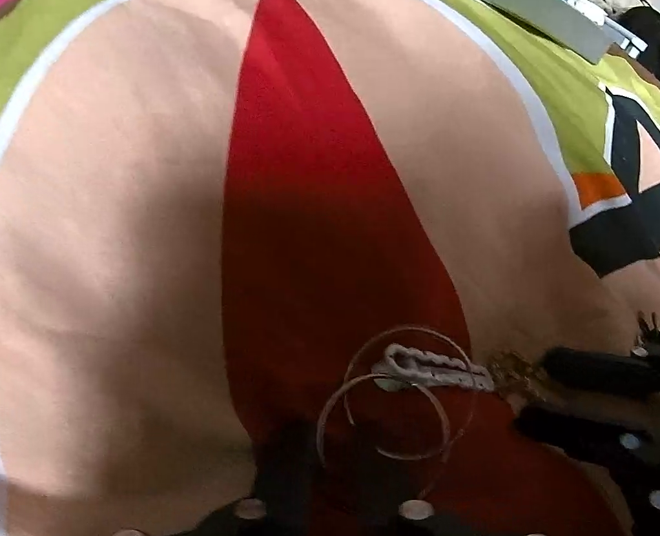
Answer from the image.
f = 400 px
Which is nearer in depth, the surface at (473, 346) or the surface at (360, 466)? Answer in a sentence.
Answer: The closer one is the surface at (360, 466).
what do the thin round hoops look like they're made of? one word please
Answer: metal
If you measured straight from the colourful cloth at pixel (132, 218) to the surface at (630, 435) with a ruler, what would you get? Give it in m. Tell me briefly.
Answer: Roughly 0.180 m.
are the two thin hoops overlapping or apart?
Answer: they're overlapping each other.
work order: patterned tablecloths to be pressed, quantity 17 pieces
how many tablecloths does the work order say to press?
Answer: the work order says 17 pieces.
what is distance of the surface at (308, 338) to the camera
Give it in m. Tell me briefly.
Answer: Approximately 0.121 m.
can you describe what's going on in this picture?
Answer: a cloth with big pink, red, green and black shapes fills most of the view. some thin hoops and a pale braided or chain-like piece lie on it near the bottom, with dark gripper parts around the lower edge. a grey object sits in the top right corner.
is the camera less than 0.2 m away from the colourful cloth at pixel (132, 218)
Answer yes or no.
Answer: Yes.
